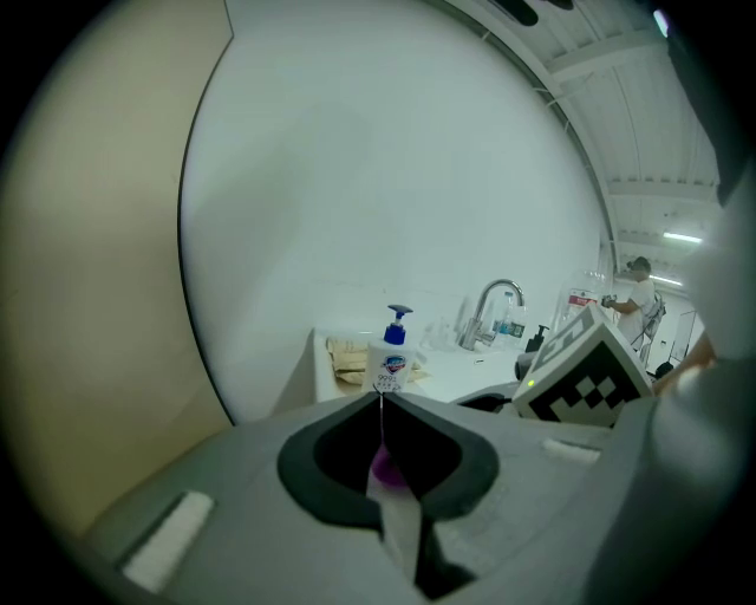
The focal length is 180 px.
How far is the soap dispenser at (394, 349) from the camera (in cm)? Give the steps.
Physical span ≈ 7.3 cm
Endpoints: (368, 346), (415, 353)
Span in the image = √((415 - 368)² + (353 - 346)²) = 48 px
Distance from the camera = focal length × physical span / span in the image = 180 × 7.3 / 48 = 27.4 cm
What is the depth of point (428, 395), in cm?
33.3
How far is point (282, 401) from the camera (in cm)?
45.0
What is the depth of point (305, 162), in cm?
35.4
